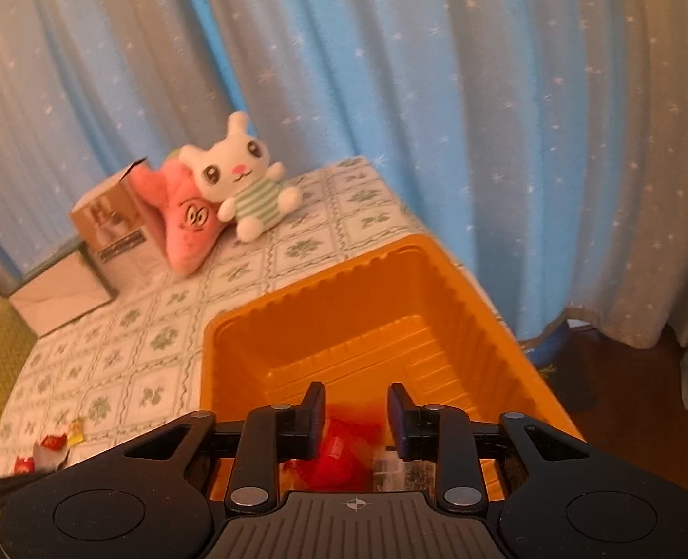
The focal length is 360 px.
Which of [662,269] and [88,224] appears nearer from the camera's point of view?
[88,224]

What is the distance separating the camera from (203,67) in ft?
1.881

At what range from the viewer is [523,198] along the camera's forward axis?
0.724 m

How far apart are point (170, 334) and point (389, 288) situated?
0.964 feet

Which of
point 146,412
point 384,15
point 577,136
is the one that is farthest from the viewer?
point 577,136

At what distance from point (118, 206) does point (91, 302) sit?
8.00 inches

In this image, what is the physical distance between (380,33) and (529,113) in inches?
12.83

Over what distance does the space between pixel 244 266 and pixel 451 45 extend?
0.557 m

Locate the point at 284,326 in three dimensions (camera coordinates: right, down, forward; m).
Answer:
(-0.053, 0.042, 0.320)

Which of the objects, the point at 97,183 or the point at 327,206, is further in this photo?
the point at 97,183

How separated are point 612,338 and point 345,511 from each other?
128.4 centimetres

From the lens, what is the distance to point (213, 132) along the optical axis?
0.652 metres

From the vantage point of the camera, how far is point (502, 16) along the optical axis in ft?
1.588

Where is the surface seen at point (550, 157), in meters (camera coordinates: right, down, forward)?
(0.453, -0.279, 0.686)

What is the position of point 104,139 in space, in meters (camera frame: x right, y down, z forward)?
(-0.636, -0.383, 0.766)

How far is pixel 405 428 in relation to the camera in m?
0.094

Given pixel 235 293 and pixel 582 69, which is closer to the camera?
pixel 235 293

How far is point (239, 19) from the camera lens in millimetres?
521

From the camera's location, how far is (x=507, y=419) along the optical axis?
8.1cm

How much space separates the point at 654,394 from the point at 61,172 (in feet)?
6.138

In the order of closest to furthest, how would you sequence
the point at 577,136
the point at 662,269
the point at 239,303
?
the point at 239,303, the point at 577,136, the point at 662,269

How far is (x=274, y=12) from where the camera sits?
0.518m

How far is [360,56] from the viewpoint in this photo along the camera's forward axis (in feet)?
2.028
